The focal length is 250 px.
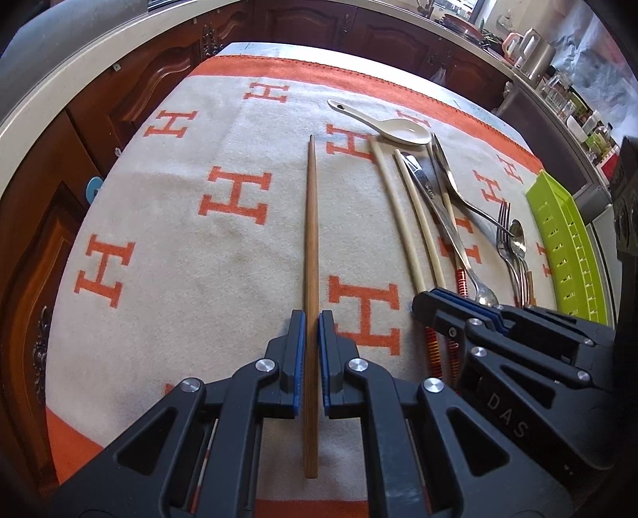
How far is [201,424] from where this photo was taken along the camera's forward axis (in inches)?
2.26

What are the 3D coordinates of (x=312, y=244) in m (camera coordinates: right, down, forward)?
(0.000, -0.003, 0.149)

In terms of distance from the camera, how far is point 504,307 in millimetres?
107

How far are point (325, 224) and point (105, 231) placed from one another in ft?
0.523

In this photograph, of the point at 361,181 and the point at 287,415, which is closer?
the point at 287,415

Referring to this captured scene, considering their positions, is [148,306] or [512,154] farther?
[512,154]

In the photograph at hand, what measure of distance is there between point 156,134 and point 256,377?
0.724ft

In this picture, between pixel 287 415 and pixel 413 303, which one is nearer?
pixel 287 415

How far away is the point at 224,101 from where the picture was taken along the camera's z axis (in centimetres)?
20.6

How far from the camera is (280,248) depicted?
0.482 feet

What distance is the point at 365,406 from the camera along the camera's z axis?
0.064m

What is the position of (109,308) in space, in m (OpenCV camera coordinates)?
(-0.126, 0.036, 0.110)

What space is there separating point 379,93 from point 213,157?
23.0cm

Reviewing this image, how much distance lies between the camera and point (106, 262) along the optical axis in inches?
4.75

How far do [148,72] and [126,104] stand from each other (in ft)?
0.238

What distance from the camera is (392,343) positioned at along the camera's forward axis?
132 millimetres

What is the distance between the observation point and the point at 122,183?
147 millimetres

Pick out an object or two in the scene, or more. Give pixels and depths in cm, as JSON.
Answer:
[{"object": "brown chopstick", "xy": [311, 239], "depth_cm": 15.0}, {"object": "H-cloth", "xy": [180, 239], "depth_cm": 13.8}]
